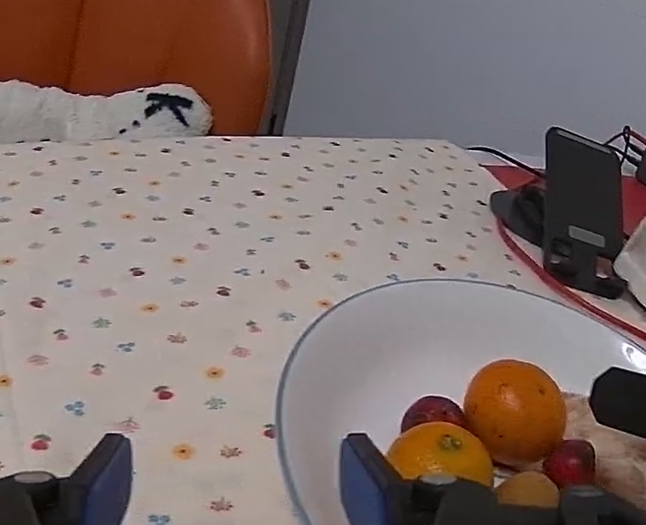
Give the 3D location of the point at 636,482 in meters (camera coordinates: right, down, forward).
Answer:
(0.126, 0.084, 0.237)

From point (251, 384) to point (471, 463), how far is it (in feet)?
0.339

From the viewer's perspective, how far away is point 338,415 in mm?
244

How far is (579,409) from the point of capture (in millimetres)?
278

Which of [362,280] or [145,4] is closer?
[362,280]

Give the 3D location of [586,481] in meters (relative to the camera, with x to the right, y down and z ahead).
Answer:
(0.100, 0.080, 0.229)

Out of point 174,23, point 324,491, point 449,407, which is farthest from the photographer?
point 174,23

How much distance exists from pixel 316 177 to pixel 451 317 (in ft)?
0.658

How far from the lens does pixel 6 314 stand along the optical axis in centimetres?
27.7

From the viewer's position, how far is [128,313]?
0.979 ft

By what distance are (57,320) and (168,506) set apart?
0.110 meters

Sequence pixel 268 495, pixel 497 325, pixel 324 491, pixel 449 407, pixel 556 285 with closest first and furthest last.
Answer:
1. pixel 324 491
2. pixel 268 495
3. pixel 449 407
4. pixel 497 325
5. pixel 556 285

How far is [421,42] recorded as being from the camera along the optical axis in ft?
4.491

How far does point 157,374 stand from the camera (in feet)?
0.884

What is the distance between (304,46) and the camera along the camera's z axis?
5.852ft

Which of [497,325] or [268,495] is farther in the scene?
[497,325]

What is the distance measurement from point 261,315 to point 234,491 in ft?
0.354

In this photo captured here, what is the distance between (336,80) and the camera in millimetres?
1666

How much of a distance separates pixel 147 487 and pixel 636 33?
3.217 feet

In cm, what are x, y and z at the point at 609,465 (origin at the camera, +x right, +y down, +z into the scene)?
(11.7, 7.9, 24.6)

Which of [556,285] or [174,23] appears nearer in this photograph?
[556,285]

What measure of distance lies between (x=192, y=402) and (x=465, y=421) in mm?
108

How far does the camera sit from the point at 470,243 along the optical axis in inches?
17.27
